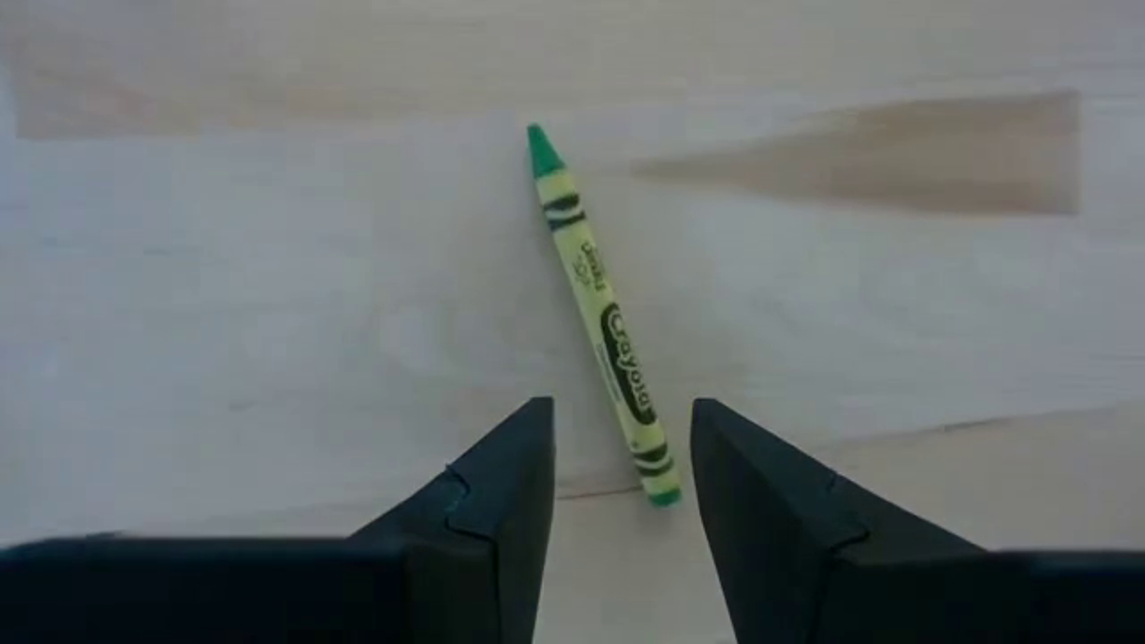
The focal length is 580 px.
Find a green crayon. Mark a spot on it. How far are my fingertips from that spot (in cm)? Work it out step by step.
Where the fingertips would meet: at (630, 427), depth ≈ 11.0 cm
Green crayon: at (603, 310), depth ≈ 13.3 cm
Forward = object depth - fingertip depth = 13.3 - 11.0 = 2.3 cm
Right of the fingertips ≈ -0.4 cm
Down from the fingertips ≈ -2.3 cm
Distance = √(forward² + right² + down²) = √(2.3² + (-0.4)² + (-2.3)²) = 3.3 cm
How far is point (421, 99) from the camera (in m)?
0.132
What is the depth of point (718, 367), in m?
0.146
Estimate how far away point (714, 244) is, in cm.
14.2
